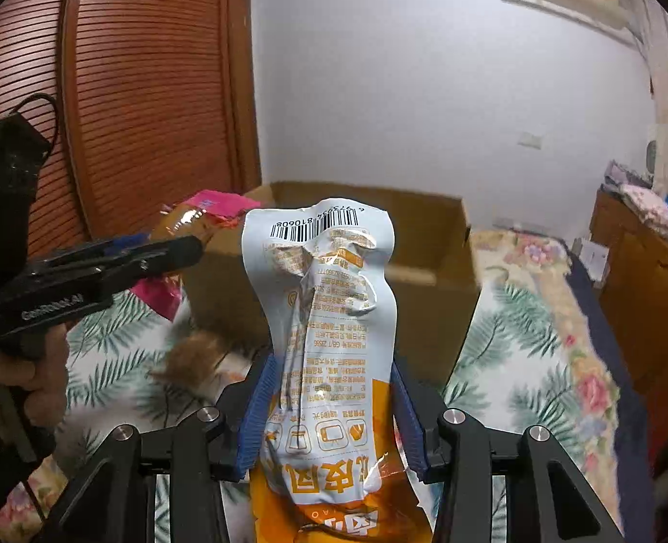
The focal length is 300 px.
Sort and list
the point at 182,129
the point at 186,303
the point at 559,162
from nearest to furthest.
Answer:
the point at 186,303, the point at 182,129, the point at 559,162

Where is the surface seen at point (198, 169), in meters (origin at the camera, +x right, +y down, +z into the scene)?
(-0.522, -0.398, 1.016)

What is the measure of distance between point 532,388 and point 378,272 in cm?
27.2

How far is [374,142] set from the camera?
1.922m

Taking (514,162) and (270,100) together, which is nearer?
(514,162)

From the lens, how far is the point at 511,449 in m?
0.060

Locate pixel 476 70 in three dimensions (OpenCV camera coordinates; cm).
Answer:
(90.0, -127.8, 140.6)

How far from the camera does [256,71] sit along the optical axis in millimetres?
1892

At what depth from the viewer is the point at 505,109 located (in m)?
1.464

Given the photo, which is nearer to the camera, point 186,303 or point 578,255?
point 186,303

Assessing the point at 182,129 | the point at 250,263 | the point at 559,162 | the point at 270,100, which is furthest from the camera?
the point at 270,100

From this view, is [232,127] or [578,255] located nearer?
[232,127]

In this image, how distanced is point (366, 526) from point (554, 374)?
0.313 metres

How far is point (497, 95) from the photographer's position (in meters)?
1.436

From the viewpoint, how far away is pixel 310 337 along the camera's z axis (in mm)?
95

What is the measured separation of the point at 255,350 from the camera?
320 millimetres

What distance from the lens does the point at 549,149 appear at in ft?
4.801

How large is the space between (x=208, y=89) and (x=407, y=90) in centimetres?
128.9

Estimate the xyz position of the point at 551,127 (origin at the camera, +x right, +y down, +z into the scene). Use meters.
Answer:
(1.423, -0.955, 1.381)

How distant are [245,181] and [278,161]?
1.068 metres

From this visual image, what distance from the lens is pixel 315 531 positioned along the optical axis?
72 mm

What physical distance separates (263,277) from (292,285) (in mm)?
13

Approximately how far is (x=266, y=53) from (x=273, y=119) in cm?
55.7
